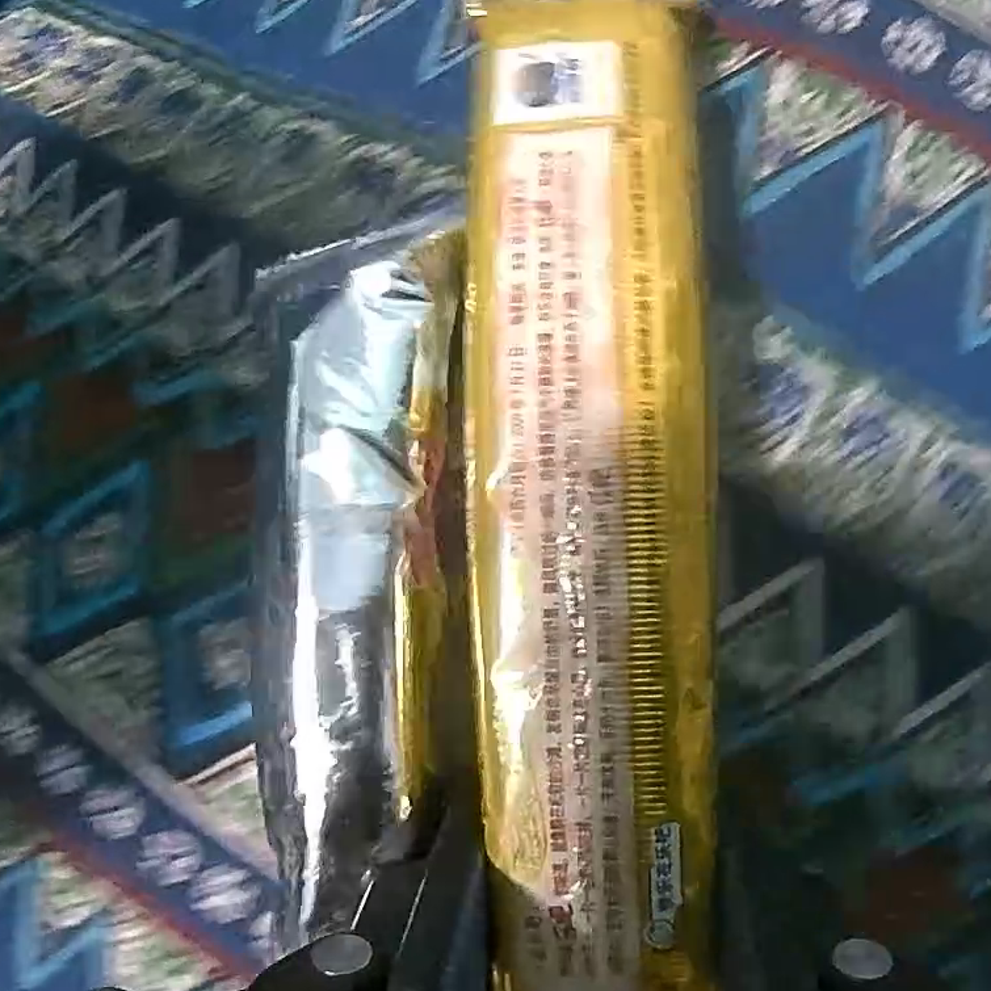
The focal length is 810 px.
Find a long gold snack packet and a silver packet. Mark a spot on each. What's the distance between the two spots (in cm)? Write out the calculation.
Long gold snack packet: at (587, 490), depth ~ 10.6 cm
Silver packet: at (339, 596), depth ~ 11.1 cm
Difference in the image plane ~ 3.8 cm
Depth difference = 11.1 - 10.6 = 0.5 cm
Straight-line distance = sqrt(difference in the image plane**2 + depth difference**2) = sqrt(3.8**2 + 0.5**2) = 3.8 cm
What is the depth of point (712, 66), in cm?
13.2
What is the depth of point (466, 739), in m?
0.118
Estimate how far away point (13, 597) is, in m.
0.138
